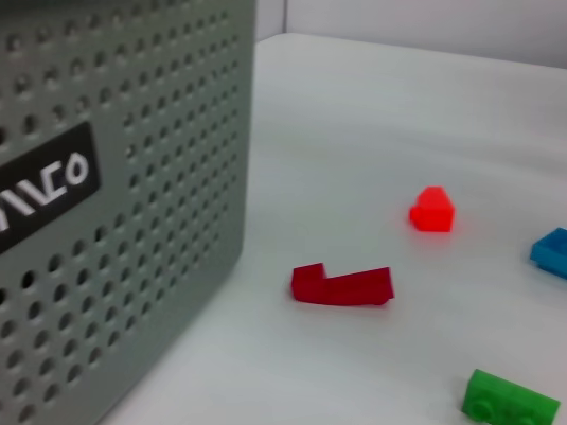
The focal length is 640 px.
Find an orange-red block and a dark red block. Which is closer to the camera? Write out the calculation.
Orange-red block: at (432, 213), depth ≈ 37.9 cm
Dark red block: at (369, 287), depth ≈ 30.9 cm
Comparison: 30.9 < 37.9
Closer: dark red block
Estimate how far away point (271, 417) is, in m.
0.247
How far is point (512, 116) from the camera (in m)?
0.577
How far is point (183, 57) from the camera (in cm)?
22.5
